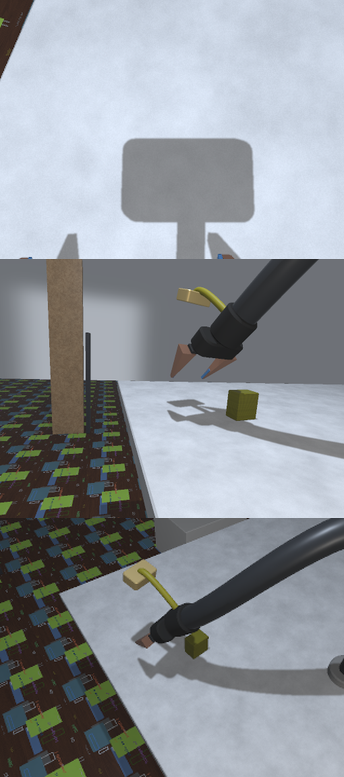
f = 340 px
Roughly how far is the surface at 323,202 from the surface at 311,168 in the actual scene?
Answer: 0.9 inches.
The surface at 132,171 is how far from the surface at 219,216?
1: 2.5 inches
2: 1.6 inches
3: 6.2 inches
4: 3.9 inches
Answer: 1
How far from the camera would you say the surface at 275,115 is?
1: 9.4 inches
2: 6.2 inches
Answer: 1
What's the distance to the surface at 311,168 from the camera position?
1: 9.1 inches
2: 13.7 inches
Answer: 1
What is the distance between the camera and the surface at 219,216?
1: 5.1 inches
2: 8.6 inches
3: 14.5 inches
Answer: 2
Is the surface at 132,171 more than 3 inches from where the picture was taken?
1: Yes
2: No
Answer: 1
please estimate depth for the surface at 323,202
1: 4.1 inches
2: 8.9 inches
3: 1.9 inches
Answer: 2
